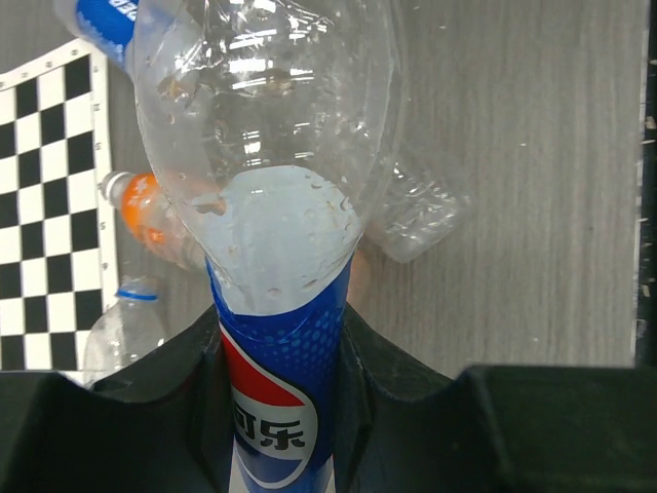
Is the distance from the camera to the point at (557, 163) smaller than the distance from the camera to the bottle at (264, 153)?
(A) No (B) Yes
A
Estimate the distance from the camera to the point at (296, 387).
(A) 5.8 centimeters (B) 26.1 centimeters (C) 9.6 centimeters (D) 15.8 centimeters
C
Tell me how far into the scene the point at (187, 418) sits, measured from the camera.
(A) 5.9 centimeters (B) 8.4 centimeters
A
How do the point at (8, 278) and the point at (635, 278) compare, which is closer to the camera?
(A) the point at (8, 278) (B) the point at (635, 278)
B
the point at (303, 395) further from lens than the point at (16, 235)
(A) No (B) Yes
A
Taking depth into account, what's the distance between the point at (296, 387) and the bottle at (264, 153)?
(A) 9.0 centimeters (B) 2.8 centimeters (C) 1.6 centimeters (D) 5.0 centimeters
D
